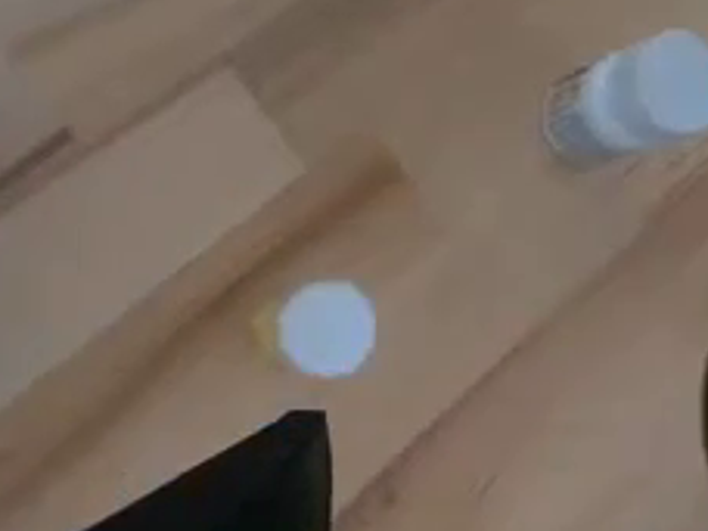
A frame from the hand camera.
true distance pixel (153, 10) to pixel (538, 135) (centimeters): 13.6
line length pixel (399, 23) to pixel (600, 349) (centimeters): 13.8
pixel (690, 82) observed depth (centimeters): 30.4
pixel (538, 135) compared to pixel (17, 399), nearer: pixel (17, 399)
